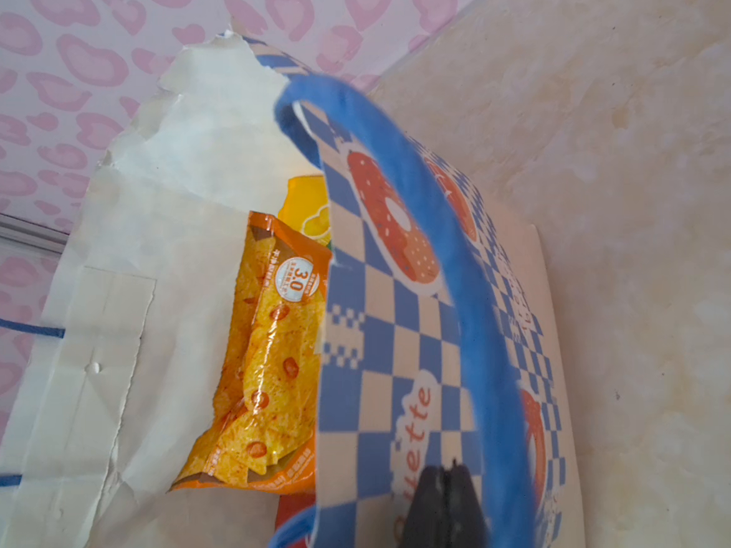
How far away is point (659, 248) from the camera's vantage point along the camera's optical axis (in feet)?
0.899

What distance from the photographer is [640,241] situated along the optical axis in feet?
0.935

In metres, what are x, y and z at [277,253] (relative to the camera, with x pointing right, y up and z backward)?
(-0.042, 0.010, -0.224)

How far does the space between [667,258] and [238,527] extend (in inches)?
13.63

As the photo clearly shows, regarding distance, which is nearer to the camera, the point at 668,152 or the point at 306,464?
the point at 306,464

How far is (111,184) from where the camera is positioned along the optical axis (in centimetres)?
28.2

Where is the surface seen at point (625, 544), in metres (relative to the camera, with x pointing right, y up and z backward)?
(0.166, -0.162, -0.248)

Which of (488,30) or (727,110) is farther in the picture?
(488,30)

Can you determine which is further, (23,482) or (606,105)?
(606,105)

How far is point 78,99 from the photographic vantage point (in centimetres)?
64.4

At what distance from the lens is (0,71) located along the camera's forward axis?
61.2cm

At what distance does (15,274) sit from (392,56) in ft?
2.457

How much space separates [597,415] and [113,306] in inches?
12.89

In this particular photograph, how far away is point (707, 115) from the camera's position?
10.66 inches

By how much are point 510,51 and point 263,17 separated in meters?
0.315

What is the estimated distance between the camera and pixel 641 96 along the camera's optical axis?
12.24 inches

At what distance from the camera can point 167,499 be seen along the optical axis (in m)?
0.303
